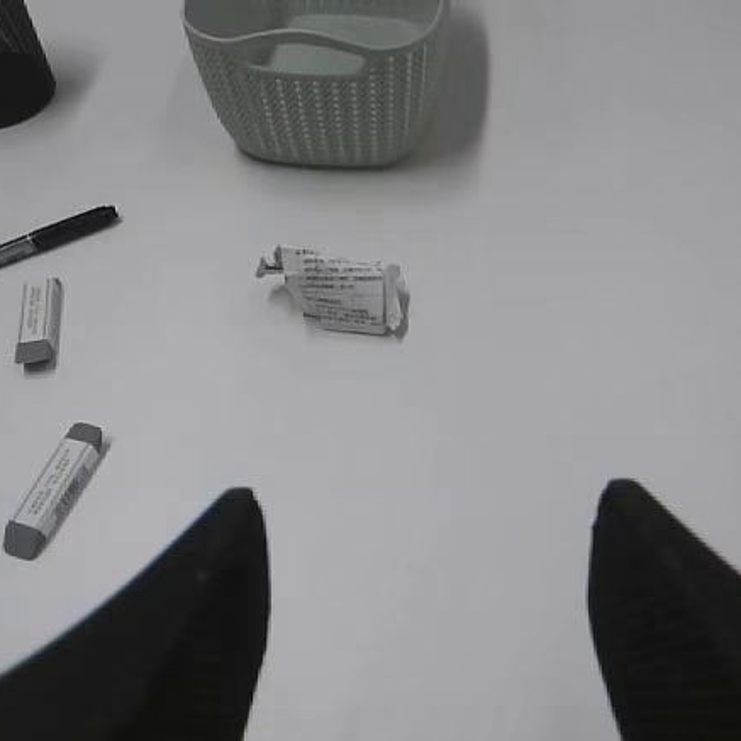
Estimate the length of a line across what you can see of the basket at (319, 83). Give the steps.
Actual size ≈ 13.6 cm
Opposite edges: (204, 83), (438, 83)
Size in the image = 438 - 204 = 234 px
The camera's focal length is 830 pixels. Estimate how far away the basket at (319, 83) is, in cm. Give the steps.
Depth = focal length * actual size / size in the image = 830 * 13.6 / 234 = 48.2 cm
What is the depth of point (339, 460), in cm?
39.9
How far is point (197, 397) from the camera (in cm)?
42.0
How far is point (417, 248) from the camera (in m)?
0.488
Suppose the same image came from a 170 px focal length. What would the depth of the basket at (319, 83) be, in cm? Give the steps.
Depth = focal length * actual size / size in the image = 170 * 13.6 / 234 = 9.9 cm
